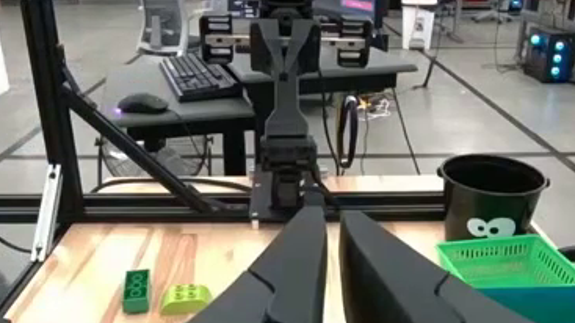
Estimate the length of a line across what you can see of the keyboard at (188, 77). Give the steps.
True size ≈ 17.0 cm
Endpoints: (166, 80), (228, 73)
Size in pixels = √((228 − 166)² + (80 − 73)²) = 62 px
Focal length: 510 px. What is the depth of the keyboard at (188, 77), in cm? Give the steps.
Depth = focal length × true size ÷ size in pixels = 510 × 17.0 ÷ 62 = 139.8 cm
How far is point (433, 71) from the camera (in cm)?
512.8
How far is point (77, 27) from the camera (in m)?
5.046
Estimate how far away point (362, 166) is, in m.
3.038
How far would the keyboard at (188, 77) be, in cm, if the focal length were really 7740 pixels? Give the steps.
Depth = focal length × true size ÷ size in pixels = 7740 × 17.0 ÷ 62 = 2122.3 cm
